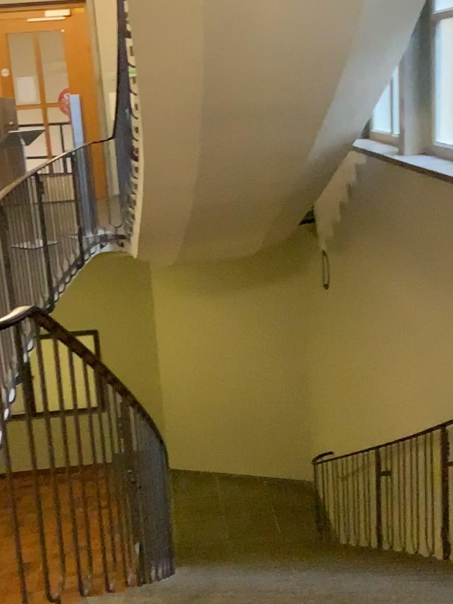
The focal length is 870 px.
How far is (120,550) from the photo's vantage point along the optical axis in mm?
2974

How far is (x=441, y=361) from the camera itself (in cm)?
499

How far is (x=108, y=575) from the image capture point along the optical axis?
2.80 m

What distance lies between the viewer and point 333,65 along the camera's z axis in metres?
4.79

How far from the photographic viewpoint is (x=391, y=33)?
468 centimetres

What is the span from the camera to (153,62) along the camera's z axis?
451 centimetres

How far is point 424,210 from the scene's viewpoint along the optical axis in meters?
4.99

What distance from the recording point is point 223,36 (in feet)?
14.4

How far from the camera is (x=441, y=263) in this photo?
4892 millimetres
